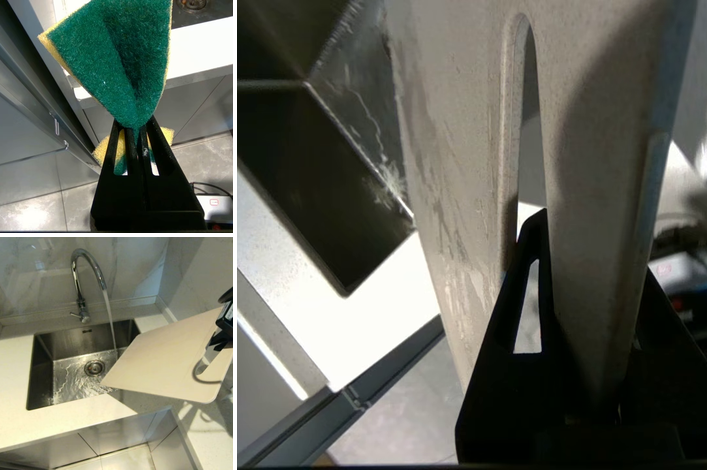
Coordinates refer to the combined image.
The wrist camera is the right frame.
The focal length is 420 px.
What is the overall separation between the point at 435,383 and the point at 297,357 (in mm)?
1281

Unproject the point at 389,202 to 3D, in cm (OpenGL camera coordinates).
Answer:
(-16.4, 6.7, -89.0)

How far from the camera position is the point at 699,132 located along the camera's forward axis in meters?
0.331

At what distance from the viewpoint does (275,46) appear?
2.451 ft

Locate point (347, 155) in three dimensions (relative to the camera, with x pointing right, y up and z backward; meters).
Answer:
(-0.247, 0.161, -0.889)

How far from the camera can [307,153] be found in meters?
0.836

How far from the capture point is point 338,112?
0.894 m

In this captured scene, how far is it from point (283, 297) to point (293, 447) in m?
0.238

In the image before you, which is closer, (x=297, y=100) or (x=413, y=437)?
(x=297, y=100)

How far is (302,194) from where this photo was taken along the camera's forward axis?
0.785 meters

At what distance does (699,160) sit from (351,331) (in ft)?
1.764

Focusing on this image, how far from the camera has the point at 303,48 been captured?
77.9 cm

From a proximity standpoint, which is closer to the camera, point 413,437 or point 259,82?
point 259,82

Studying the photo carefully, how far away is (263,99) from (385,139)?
22.6cm

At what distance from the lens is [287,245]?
2.299ft

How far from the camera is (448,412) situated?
6.271 ft

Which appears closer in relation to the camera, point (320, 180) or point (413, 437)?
point (320, 180)

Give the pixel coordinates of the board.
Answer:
(594, 130)
